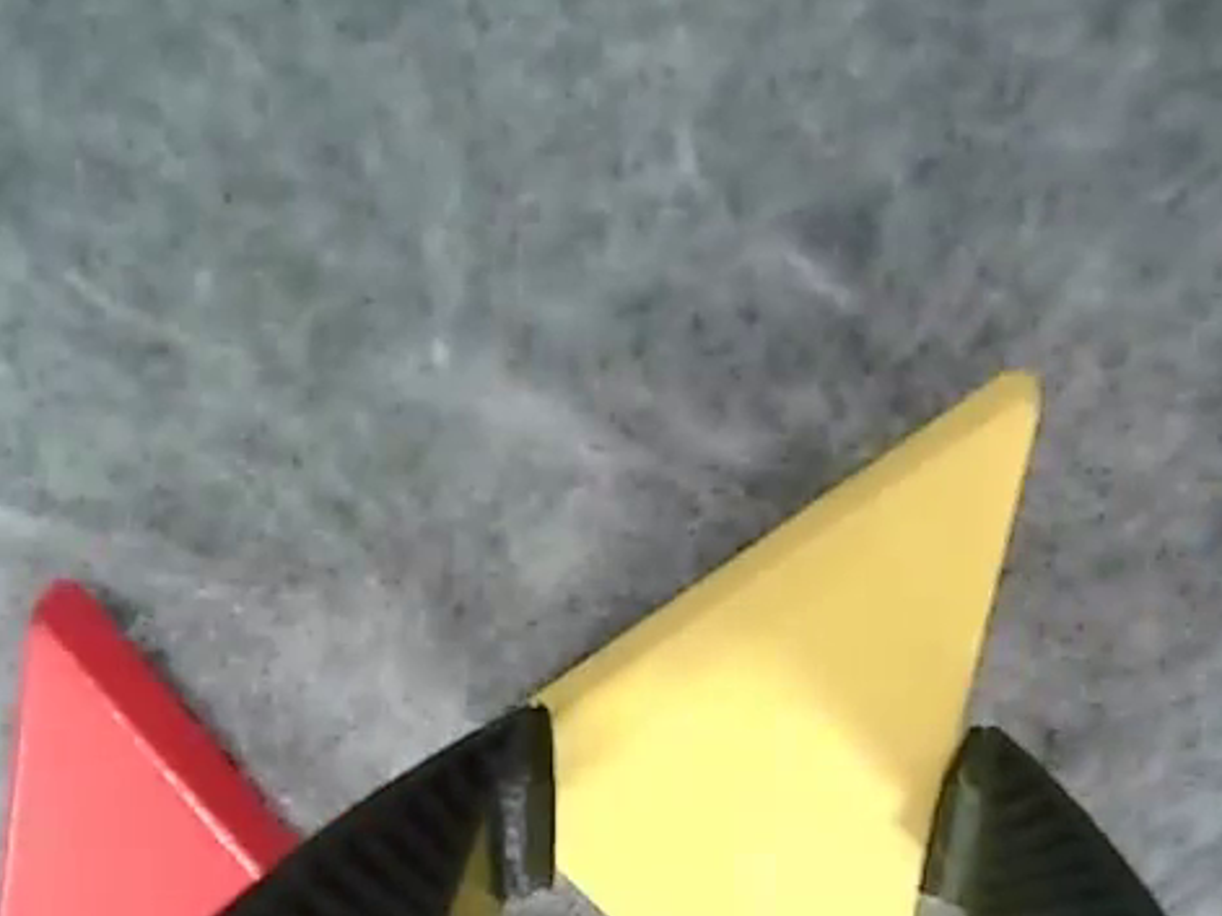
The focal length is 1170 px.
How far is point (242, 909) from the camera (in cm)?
9.2
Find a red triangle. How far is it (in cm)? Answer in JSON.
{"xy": [138, 829], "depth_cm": 13.0}
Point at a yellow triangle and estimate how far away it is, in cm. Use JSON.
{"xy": [756, 746], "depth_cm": 11.8}
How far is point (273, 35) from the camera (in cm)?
9.9
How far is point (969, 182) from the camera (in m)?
0.103
